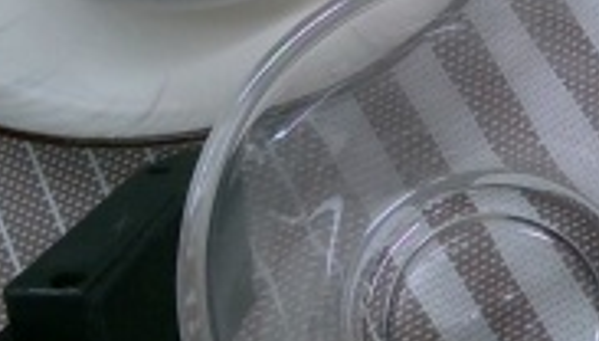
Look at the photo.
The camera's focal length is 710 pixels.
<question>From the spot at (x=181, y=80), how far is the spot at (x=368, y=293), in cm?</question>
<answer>Roughly 6.9 centimetres.</answer>
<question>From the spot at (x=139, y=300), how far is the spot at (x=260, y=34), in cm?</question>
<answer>Roughly 11.2 centimetres.</answer>
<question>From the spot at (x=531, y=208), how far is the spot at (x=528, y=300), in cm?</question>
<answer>Roughly 2.0 centimetres.</answer>
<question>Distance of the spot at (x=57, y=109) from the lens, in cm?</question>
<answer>About 16.9 centimetres from the camera.</answer>
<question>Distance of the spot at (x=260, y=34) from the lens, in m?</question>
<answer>Around 0.179 metres.</answer>
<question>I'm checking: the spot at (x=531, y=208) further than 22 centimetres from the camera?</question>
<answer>No</answer>
